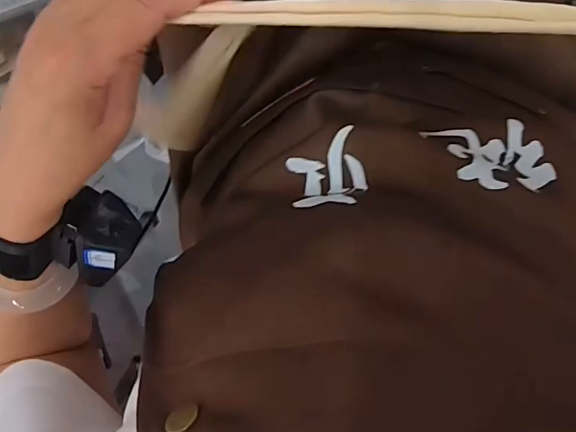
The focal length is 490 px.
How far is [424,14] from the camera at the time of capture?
17.4 centimetres

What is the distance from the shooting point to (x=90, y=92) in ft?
0.548

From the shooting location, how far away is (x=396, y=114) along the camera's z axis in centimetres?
28.4

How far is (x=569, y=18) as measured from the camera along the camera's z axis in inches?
6.75

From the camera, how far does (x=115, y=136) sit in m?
0.195

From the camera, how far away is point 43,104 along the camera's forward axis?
16.3 cm
